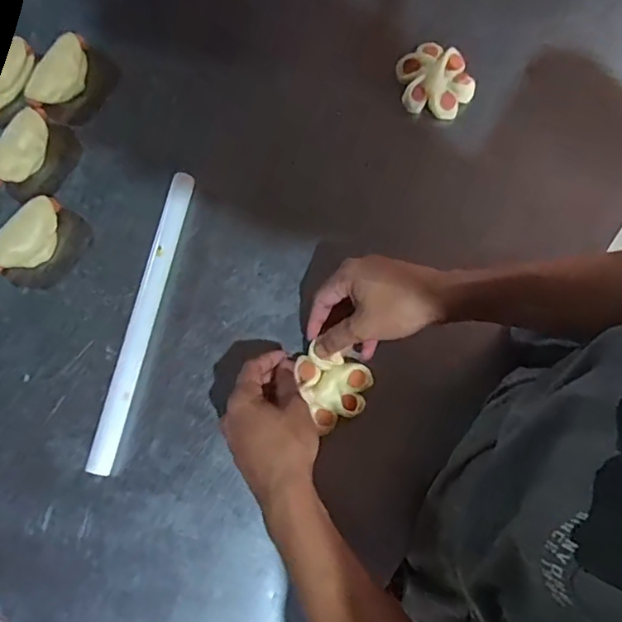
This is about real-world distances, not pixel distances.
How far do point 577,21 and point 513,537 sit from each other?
0.551 meters

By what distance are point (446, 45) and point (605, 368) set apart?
0.401 metres

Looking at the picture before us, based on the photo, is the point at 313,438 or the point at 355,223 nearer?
the point at 313,438

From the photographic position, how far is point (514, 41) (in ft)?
1.909

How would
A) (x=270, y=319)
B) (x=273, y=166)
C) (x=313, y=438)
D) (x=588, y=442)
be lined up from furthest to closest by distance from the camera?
(x=273, y=166) → (x=270, y=319) → (x=313, y=438) → (x=588, y=442)

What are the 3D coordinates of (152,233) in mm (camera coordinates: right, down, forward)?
(-164, -80, 558)

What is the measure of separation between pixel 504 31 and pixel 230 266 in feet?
1.283

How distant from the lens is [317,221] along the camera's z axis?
60.2 cm

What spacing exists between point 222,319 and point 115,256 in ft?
0.431

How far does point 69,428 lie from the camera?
51.2 centimetres

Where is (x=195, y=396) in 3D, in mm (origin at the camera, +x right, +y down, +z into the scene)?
(-109, 81, 512)

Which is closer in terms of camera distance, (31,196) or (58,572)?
(58,572)

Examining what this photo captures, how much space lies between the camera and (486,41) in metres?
0.579

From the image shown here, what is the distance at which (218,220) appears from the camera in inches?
21.61

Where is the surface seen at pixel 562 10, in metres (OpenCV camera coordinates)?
(0.276, -0.329, 0.591)

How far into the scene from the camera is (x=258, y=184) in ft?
1.942

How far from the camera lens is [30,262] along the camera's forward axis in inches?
21.42

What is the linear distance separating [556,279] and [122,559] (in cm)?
43.3

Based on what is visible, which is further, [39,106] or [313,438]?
[39,106]

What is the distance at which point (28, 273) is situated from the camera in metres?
0.550

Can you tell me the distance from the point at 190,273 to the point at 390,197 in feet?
0.749

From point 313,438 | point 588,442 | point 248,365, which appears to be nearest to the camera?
point 588,442

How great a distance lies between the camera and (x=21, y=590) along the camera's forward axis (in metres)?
0.483
